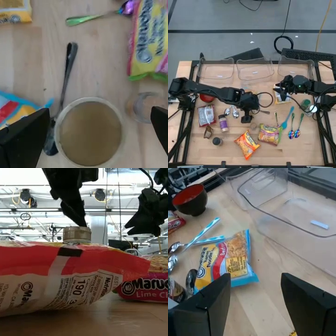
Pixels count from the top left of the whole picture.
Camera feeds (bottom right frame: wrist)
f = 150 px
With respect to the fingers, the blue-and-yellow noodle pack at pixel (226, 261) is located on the left.
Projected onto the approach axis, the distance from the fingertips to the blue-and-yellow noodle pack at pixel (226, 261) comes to 0.152 m.
